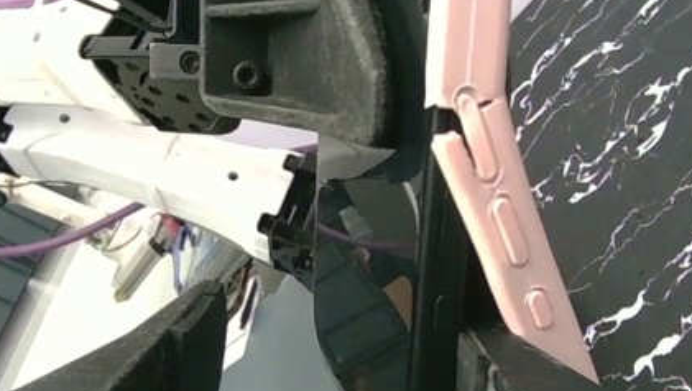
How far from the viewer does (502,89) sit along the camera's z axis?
100mm

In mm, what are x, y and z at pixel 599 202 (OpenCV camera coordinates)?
(158, 5, 439)

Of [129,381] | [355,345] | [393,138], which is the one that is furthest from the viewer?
[355,345]

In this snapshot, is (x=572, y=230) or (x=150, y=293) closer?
(x=572, y=230)

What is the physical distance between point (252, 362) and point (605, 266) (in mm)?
497

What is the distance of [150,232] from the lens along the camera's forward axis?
142.2 cm

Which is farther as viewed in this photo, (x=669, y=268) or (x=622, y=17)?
(x=622, y=17)

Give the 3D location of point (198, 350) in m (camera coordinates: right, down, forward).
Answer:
(-0.025, 0.026, 0.121)

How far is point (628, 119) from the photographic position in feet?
1.50

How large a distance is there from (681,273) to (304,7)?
29.2 centimetres

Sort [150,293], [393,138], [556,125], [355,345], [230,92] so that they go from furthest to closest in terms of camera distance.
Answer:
[150,293] > [556,125] > [230,92] > [355,345] > [393,138]

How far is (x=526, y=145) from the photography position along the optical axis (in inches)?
21.49

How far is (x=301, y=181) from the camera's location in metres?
0.46

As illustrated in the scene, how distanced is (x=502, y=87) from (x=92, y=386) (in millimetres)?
67

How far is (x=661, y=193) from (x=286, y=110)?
1.043ft

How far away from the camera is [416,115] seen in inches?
4.43

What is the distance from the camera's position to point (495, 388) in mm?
86

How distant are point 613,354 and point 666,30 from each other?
230mm

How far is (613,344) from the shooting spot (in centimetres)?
37.2

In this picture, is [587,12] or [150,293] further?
[150,293]

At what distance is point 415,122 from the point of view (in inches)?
4.43

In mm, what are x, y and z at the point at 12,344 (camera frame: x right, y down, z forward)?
(-1132, 506, 2423)
